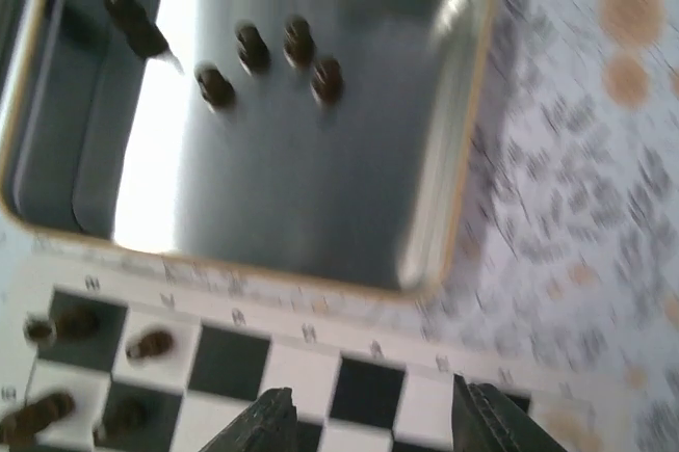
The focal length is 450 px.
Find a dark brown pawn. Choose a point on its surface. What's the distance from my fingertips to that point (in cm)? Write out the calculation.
Where the fingertips would meet: at (384, 412), depth ≈ 9.5 cm
Dark brown pawn: at (329, 72), depth ≈ 23.2 cm
Ahead = object depth - fingertip depth = 23.2 - 9.5 = 13.7 cm
Right of the fingertips ≈ -2.6 cm
Down from the fingertips ≈ -12.8 cm
Distance = √(ahead² + right² + down²) = √(13.7² + (-2.6)² + (-12.8)²) = 18.9 cm
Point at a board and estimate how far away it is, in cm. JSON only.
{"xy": [368, 376], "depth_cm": 23.9}
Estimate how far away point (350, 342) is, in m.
0.239
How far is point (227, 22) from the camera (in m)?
0.234
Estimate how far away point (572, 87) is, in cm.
25.9
